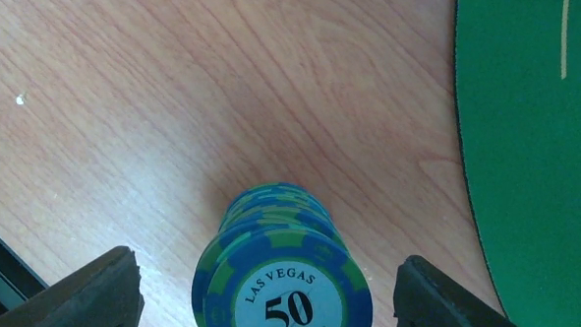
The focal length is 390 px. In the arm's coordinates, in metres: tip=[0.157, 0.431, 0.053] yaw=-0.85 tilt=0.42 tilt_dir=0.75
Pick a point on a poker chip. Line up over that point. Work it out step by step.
Poker chip: at (282, 304)
Spot straight below the gripper: (271, 273)
Offset right in the image ≈ 0.003 m
Offset up in the image ≈ -0.004 m
Image right, in the arm's axes = (cos(yaw), sin(yaw)) = (cos(-0.85), sin(-0.85)) = (0.660, -0.751)
Image up, in the arm's axes = (-sin(yaw), cos(yaw)) = (0.751, 0.660)
Move = offset right · image right + offset up · image up = 0.003 · (0.660, -0.751) + (-0.004) · (0.751, 0.660) = (-0.001, -0.005) m
New position = tip + move = (0.157, 0.431) + (-0.001, -0.005) = (0.156, 0.426) m
Length of the move = √((-0.001)² + (-0.005)²) = 0.005 m
Lined up to begin with (within 0.02 m)? 0.005 < 0.02, so yes
